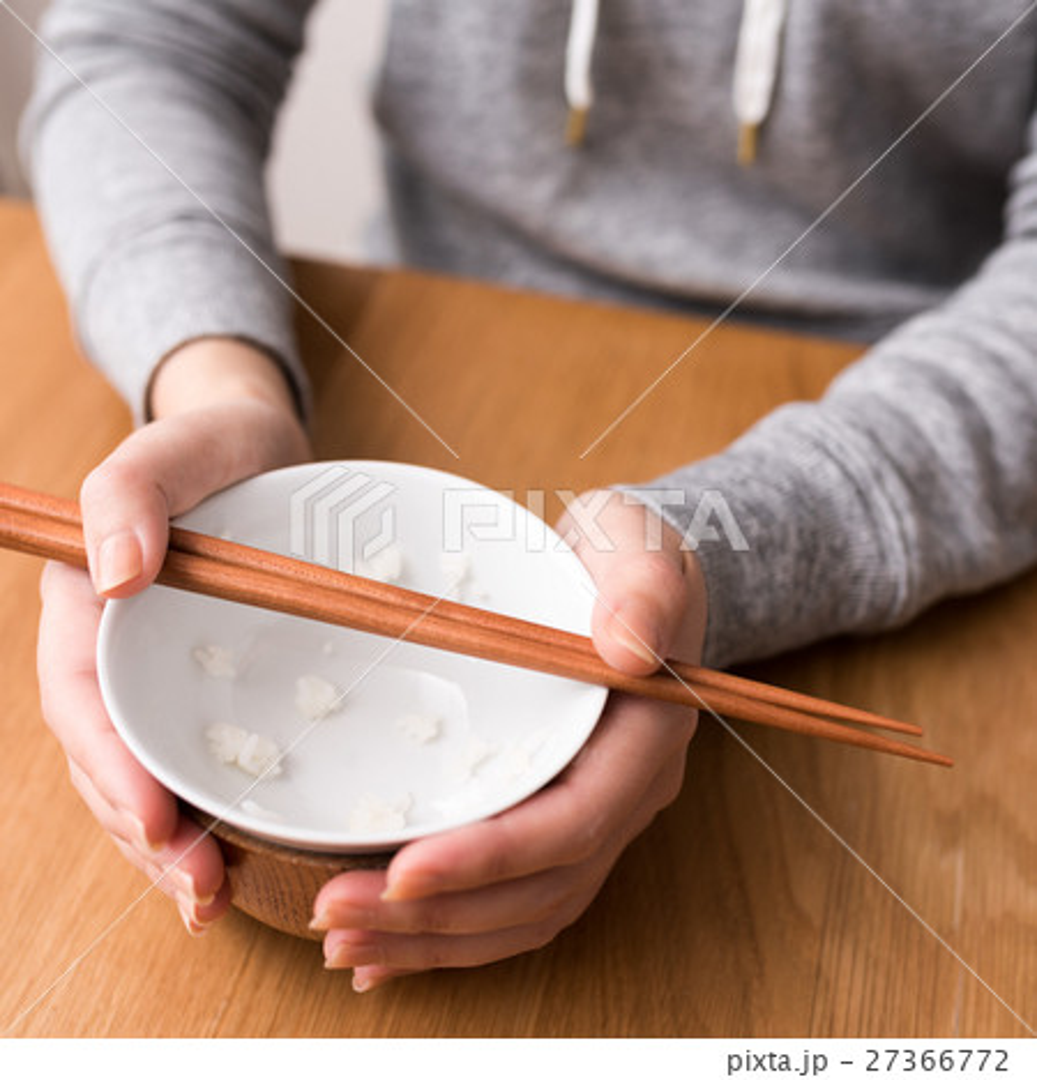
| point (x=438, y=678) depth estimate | 40.4cm. |
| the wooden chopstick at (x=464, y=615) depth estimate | 37.6cm. |
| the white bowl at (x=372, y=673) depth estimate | 40.4cm. |
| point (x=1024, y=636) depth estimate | 45.4cm. |
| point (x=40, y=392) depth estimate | 49.6cm. |
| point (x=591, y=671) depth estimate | 36.7cm. |
